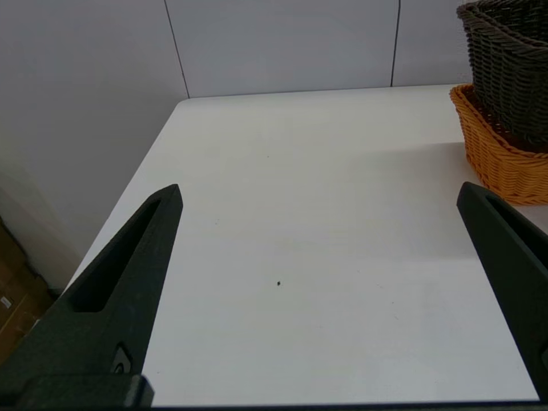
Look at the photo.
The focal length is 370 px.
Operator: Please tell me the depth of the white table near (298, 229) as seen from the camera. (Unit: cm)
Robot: 42
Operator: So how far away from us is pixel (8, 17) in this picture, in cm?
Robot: 63
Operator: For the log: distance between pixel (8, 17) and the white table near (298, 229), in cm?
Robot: 61
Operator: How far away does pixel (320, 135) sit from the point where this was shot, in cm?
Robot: 58
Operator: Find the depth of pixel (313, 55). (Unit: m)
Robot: 0.66
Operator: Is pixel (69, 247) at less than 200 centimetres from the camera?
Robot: yes
